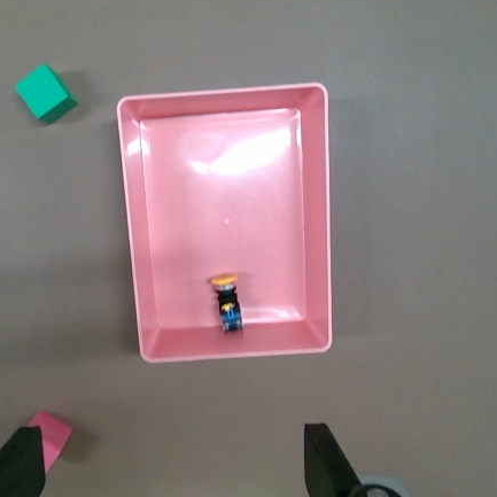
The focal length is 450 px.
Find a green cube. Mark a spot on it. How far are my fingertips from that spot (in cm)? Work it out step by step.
Where the fingertips would meet: at (174, 430), depth: about 16.4 cm
Green cube: at (46, 91), depth: about 55.2 cm
Ahead = object depth - fingertip depth = 55.2 - 16.4 = 38.8 cm
Right of the fingertips: about -18.5 cm
Down from the fingertips: about -28.2 cm
Straight-line distance = sqrt(ahead^2 + right^2 + down^2) = sqrt(38.8^2 + (-18.5)^2 + (-28.2)^2) = 51.4 cm
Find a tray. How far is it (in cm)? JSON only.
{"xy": [323, 223], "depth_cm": 54.8}
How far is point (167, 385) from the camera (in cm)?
67.2
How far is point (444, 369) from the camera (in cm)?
66.2
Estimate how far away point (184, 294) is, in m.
0.646
